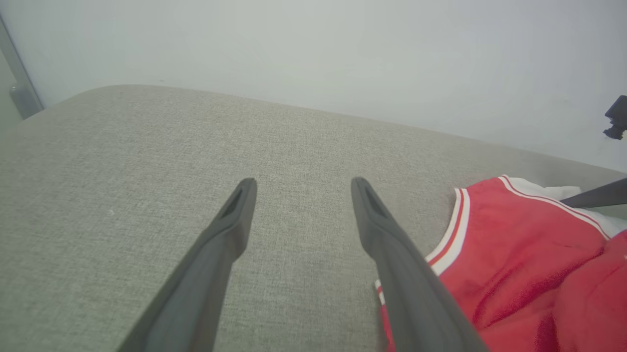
Measured from the camera, the pale wall at (313,49) is 474 mm away.
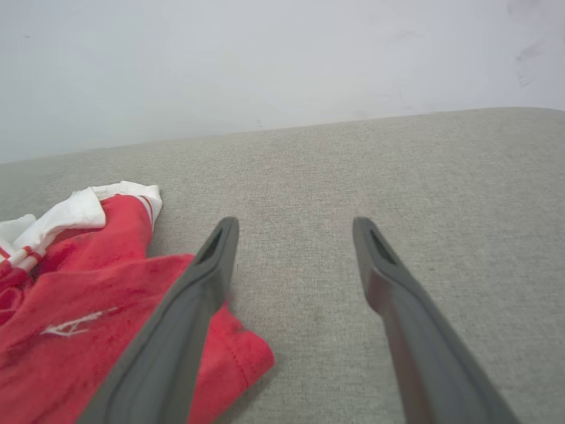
Measured from the camera, point (509,197) is 219 mm away.
